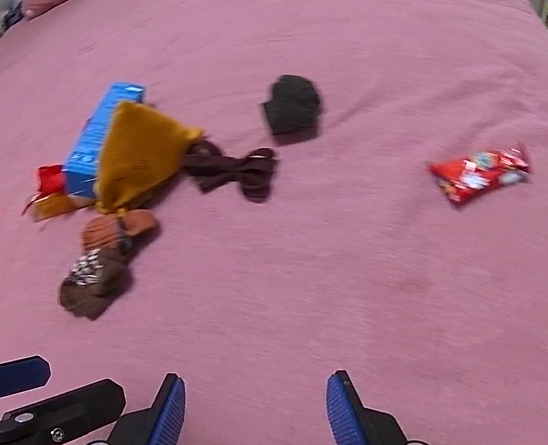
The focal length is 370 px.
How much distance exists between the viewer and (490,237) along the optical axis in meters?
0.287

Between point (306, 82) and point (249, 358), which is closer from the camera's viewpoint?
point (249, 358)

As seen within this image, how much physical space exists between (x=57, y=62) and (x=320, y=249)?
81.9 centimetres

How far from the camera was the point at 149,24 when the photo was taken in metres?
0.675

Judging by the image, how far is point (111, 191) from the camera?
0.355 meters

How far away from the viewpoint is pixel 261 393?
26.1cm

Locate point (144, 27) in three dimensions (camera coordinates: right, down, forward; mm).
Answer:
(-258, -421, 673)

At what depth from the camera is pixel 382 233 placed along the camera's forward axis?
31.0 centimetres

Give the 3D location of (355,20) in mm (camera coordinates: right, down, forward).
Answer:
(125, -314, 501)

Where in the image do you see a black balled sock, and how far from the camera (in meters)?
(294, 105), 0.370 meters

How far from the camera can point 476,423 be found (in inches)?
8.39

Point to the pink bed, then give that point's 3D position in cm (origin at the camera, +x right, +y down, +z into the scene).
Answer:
(376, 62), at (13.1, -20.8, 43.4)

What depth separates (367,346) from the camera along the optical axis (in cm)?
26.3

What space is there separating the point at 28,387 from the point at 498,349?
0.324 m

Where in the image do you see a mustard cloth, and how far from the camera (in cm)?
(140, 154), 34.4 cm

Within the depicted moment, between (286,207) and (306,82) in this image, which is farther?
(306,82)

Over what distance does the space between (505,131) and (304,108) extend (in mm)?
221

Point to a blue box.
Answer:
[95, 141]

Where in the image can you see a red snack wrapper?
(479,174)

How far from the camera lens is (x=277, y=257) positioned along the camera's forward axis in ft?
1.050

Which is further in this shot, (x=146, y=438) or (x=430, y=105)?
(x=430, y=105)

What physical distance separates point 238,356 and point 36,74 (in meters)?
0.884
